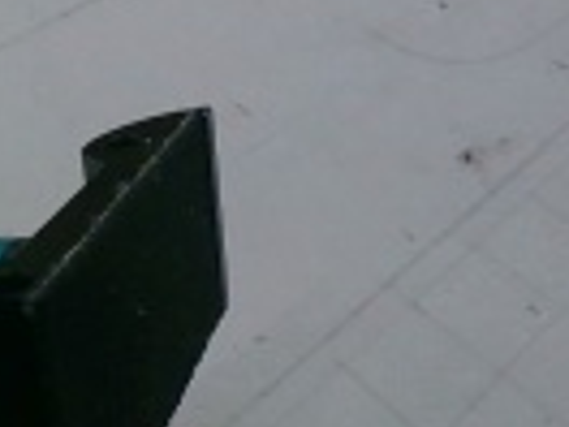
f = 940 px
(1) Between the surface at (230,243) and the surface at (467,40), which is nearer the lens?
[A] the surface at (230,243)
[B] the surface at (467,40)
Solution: A
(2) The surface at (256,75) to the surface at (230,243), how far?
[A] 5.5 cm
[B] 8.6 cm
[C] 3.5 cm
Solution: A
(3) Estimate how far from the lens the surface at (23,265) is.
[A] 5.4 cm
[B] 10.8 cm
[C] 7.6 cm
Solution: C
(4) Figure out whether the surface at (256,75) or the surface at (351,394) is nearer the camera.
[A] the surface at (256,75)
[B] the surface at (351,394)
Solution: B
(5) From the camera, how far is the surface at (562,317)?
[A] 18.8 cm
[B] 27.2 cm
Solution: A
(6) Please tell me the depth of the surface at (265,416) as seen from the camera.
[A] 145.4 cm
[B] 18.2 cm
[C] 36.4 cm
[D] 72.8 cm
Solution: B
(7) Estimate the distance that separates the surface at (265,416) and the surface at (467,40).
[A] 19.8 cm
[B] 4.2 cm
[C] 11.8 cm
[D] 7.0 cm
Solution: C
